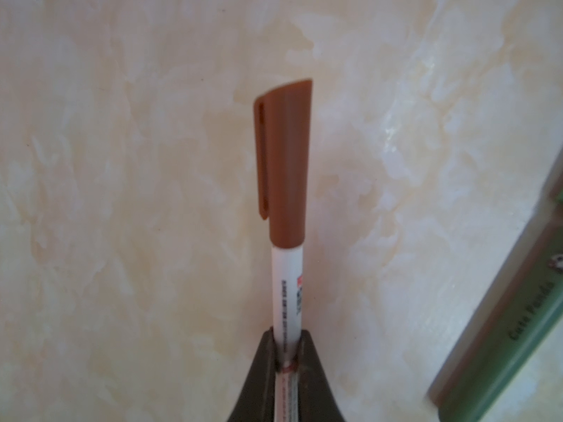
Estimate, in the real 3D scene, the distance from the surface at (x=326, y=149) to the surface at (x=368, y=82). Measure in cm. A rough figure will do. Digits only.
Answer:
3
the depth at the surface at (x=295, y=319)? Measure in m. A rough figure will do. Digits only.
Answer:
0.08
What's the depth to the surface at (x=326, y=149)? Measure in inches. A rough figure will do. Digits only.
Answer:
4
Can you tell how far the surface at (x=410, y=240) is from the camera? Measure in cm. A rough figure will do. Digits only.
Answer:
9
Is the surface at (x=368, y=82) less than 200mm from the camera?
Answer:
yes
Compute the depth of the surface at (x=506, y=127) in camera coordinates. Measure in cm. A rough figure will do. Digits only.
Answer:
8
